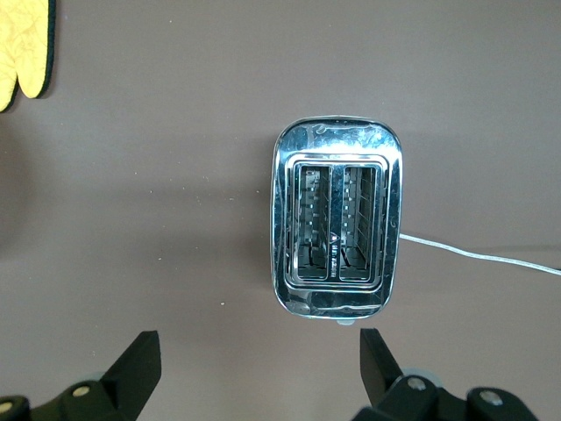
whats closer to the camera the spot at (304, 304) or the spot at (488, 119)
spot at (304, 304)

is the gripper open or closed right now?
The gripper is open, with a wide gap between its two black fingers.

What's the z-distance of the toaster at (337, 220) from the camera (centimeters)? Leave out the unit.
40.6

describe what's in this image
A shiny two-slot toaster with a white cord sits on a plain grey-brown surface, with part of a yellow mitt or glove at the top left and black gripper fingers along the bottom edge.

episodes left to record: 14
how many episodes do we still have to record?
There are 14 episodes left to record.

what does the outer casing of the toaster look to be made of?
It looks like shiny, chrome-like metal.

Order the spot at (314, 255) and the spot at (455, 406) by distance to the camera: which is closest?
spot at (455, 406)

